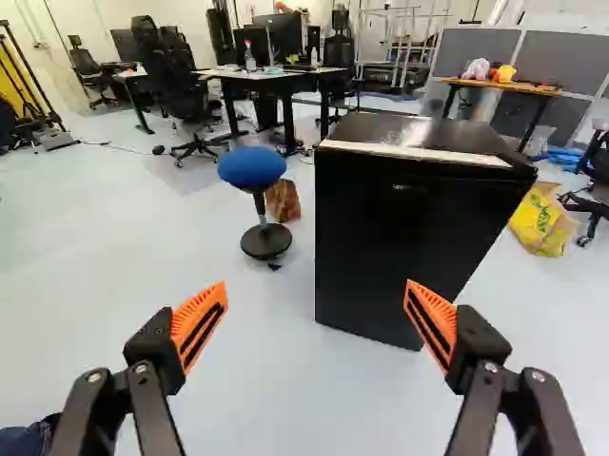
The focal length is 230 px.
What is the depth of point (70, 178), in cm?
234.0
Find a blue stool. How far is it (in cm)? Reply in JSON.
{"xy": [250, 168], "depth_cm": 95.8}
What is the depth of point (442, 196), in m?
0.510
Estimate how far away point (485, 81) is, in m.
2.244
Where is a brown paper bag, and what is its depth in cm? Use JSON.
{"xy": [282, 199], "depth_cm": 150.9}
